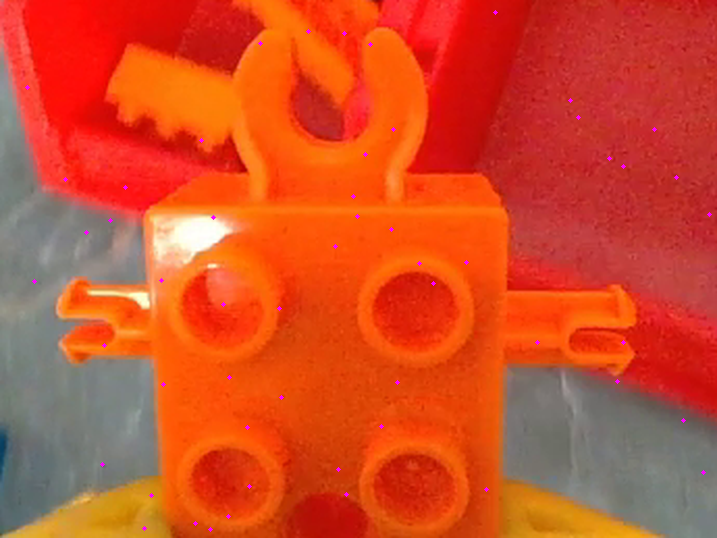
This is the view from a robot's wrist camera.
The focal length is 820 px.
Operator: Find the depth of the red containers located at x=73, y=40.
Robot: About 24.8 centimeters.
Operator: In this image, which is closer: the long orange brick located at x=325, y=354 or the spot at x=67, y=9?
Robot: The long orange brick located at x=325, y=354.
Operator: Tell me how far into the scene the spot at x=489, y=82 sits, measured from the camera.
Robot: About 24.6 centimeters.
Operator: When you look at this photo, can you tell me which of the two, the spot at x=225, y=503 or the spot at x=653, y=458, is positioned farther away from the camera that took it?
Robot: The spot at x=653, y=458.
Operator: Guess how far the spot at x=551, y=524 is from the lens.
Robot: About 8.2 centimeters.
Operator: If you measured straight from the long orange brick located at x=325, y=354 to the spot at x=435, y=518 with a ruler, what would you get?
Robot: About 1.7 centimeters.
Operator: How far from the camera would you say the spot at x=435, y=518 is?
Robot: About 7.2 centimeters.
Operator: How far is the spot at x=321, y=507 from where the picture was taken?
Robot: About 7.8 centimeters.
